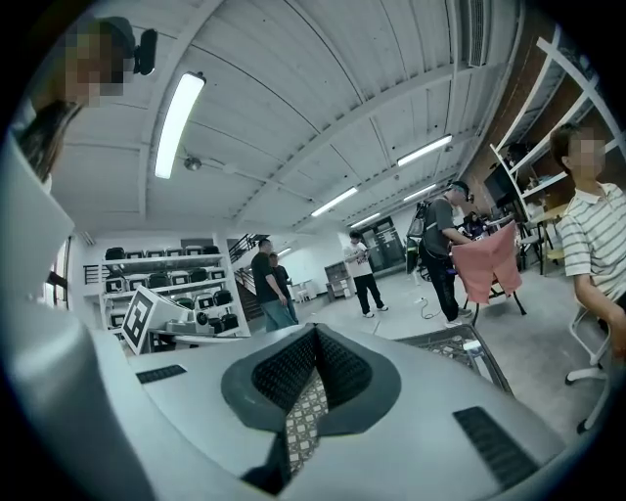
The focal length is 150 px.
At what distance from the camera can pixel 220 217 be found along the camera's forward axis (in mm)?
2988

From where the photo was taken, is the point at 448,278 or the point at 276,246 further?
the point at 276,246

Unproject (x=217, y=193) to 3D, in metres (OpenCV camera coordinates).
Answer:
(-1.782, -1.051, 2.301)

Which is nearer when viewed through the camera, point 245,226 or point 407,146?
point 407,146

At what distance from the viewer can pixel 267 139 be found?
1.715 metres

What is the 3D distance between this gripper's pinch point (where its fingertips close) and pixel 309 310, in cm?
491.2

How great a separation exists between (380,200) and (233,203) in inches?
186.26

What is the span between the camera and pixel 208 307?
1.917 metres

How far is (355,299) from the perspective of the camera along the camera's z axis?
425.6 cm

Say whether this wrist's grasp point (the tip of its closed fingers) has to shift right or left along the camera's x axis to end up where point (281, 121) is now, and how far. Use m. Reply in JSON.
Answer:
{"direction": "left", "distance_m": 0.433}

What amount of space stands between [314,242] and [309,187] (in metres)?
2.458

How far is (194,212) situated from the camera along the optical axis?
8.078ft

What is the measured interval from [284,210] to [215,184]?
1.886m

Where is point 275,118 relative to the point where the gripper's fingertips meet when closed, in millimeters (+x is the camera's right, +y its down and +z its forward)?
(-495, -1712, 1344)

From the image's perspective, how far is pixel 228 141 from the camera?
1512 mm

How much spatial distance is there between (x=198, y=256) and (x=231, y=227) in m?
1.253

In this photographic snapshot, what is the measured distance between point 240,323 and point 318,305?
118.28 inches

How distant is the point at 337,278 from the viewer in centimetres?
515.1

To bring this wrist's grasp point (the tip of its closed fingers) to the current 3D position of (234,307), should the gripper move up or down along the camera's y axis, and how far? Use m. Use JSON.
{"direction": "down", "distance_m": 0.985}

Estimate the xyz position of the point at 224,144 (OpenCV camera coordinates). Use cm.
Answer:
(-121.2, -142.2, 152.8)

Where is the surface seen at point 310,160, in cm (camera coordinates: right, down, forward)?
(-8.4, -159.6, 237.8)

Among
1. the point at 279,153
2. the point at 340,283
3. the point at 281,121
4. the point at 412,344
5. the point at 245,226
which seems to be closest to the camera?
the point at 412,344

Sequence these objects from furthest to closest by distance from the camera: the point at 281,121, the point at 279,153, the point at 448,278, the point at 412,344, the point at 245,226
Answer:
1. the point at 245,226
2. the point at 279,153
3. the point at 281,121
4. the point at 448,278
5. the point at 412,344

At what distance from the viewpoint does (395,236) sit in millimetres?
5362

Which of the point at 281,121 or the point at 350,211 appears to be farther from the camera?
the point at 350,211

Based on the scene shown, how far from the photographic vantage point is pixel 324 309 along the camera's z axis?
14.133 ft

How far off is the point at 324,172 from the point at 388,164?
64.59 inches
